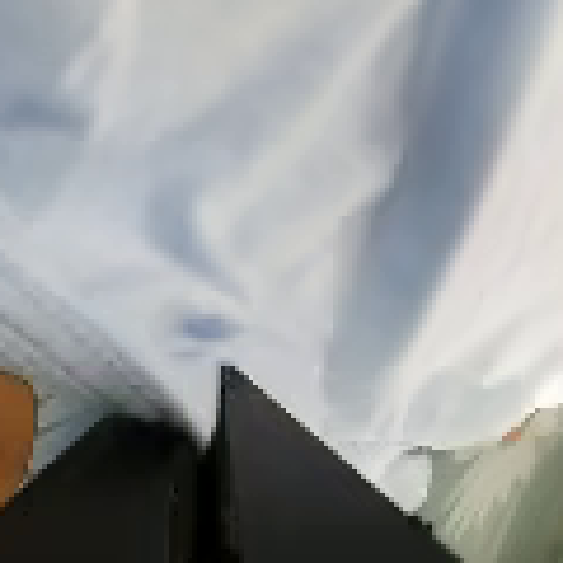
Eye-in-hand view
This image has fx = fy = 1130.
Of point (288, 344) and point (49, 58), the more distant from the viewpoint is point (288, 344).
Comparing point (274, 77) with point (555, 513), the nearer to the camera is point (274, 77).
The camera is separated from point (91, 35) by 170 mm.
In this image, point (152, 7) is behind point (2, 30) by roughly 24 mm.
